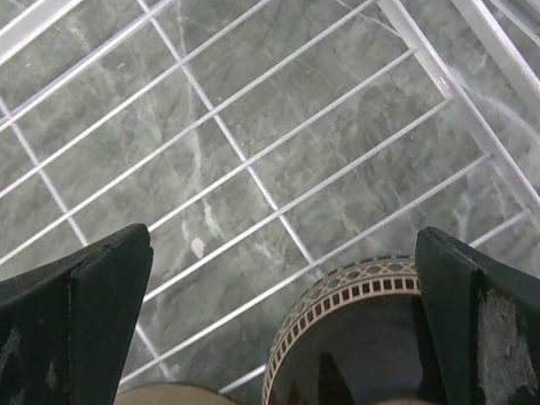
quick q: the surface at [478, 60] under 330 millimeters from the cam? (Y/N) Y
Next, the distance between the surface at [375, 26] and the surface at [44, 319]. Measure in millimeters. about 198 millimeters
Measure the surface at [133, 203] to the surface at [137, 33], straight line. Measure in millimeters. about 94 millimeters
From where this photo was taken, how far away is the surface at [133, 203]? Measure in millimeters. about 257 millimeters
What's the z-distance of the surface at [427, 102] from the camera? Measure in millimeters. about 218 millimeters
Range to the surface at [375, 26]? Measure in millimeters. about 222 millimeters
